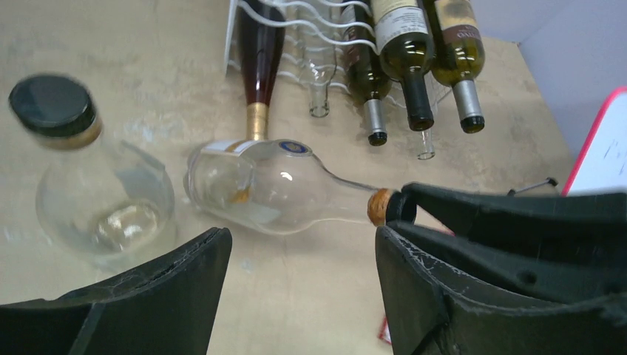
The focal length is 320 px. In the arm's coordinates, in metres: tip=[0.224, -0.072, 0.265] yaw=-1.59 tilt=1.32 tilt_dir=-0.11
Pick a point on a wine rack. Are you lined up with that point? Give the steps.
Wine rack: pixel (290, 59)
Where the gripper would land, going straight down: (233, 297)
Offset right in the picture: about 0.046 m
Offset up in the picture: about 0.374 m
Picture right, in the arm's axes = (cos(yaw), sin(yaw)) = (cos(-1.59), sin(-1.59)) = (-0.019, -1.000)
Picture up, in the arm's axes = (-sin(yaw), cos(yaw)) = (1.000, -0.019)
Move = offset right * picture right + offset up * picture up = 0.046 * (-0.019, -1.000) + 0.374 * (1.000, -0.019) = (0.373, -0.053) m
New position = tip + move = (0.224, -0.072) + (0.373, -0.053) = (0.597, -0.125) m
Distance to move = sqrt(0.373^2 + (-0.053)^2) = 0.377 m
Lined up (within 0.02 m)? 0.377 >= 0.02, so no
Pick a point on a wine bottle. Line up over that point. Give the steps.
Wine bottle: pixel (401, 26)
Where the gripper would land, going straight down: (233, 297)
Offset right in the picture: about 0.151 m
Offset up in the picture: about 0.315 m
Picture right, in the arm's axes = (cos(yaw), sin(yaw)) = (cos(-1.59), sin(-1.59)) = (-0.019, -1.000)
Picture up, in the arm's axes = (-sin(yaw), cos(yaw)) = (1.000, -0.019)
Move = offset right * picture right + offset up * picture up = 0.151 * (-0.019, -1.000) + 0.315 * (1.000, -0.019) = (0.312, -0.157) m
New position = tip + move = (0.224, -0.072) + (0.312, -0.157) = (0.536, -0.229) m
Distance to move = sqrt(0.312^2 + (-0.157)^2) = 0.349 m
Lined up before the move (within 0.02 m)? 0.349 >= 0.02, so no
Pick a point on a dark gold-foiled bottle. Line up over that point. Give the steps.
Dark gold-foiled bottle: pixel (460, 53)
Where the gripper would land, going straight down: (233, 297)
Offset right in the picture: about 0.245 m
Offset up in the picture: about 0.306 m
Picture right, in the arm's axes = (cos(yaw), sin(yaw)) = (cos(-1.59), sin(-1.59)) = (-0.019, -1.000)
Picture up, in the arm's axes = (-sin(yaw), cos(yaw)) = (1.000, -0.019)
Move = offset right * picture right + offset up * picture up = 0.245 * (-0.019, -1.000) + 0.306 * (1.000, -0.019) = (0.301, -0.251) m
New position = tip + move = (0.224, -0.072) + (0.301, -0.251) = (0.525, -0.323) m
Distance to move = sqrt(0.301^2 + (-0.251)^2) = 0.392 m
Lined up before the move (within 0.02 m)? 0.392 >= 0.02, so no
